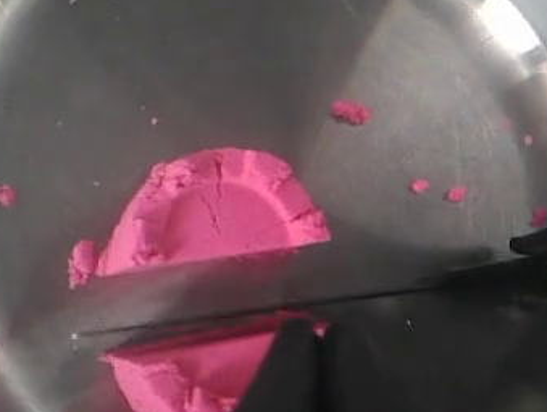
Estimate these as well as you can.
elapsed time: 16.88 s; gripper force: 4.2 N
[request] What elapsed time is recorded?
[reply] 16.88 s
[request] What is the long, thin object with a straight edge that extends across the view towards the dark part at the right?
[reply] It appears to be a knife.
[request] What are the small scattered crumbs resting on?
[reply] The crumbs are resting on a round, grey metallic surface.
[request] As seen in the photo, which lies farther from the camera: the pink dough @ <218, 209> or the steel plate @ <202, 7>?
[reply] the steel plate
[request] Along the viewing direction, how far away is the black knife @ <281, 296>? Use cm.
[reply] 28.2 centimetres
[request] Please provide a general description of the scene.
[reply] A soft, crumbly pink material has been divided into two main pieces on a round, grey metallic surface. A blade lies between the two pieces, and small crumbs of the material are scattered around. Dark gripper parts are visible at the lower edge of the view.
